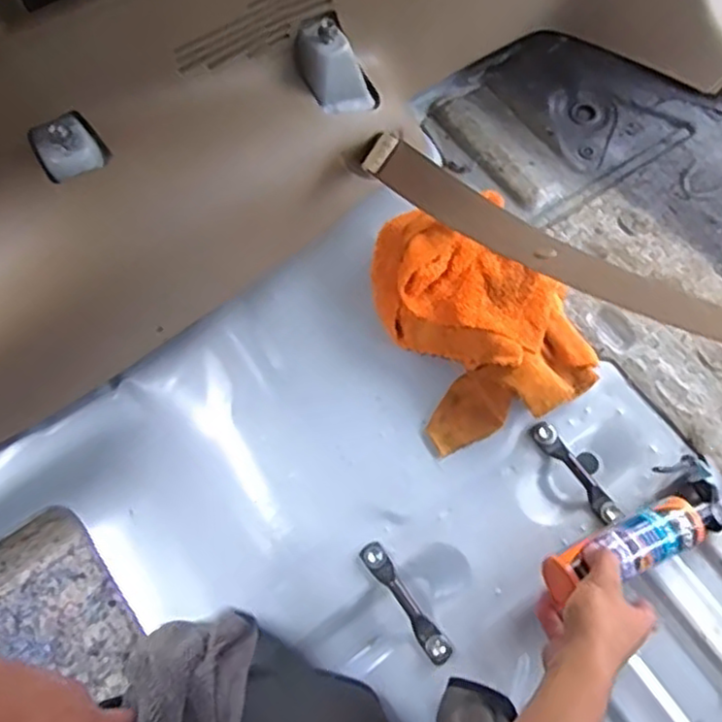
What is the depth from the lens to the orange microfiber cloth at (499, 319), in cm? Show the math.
Opposite edges: (407, 211), (499, 429)
Physical span across the line of sight ≈ 25.3 cm
Span in the image = sqrt((499 - 407)^2 + (429 - 211)^2) = 237 px
Focal length ≈ 700 px
Depth = focal length * physical span / span in the image = 700 * 25.3 / 237 = 74.7 cm
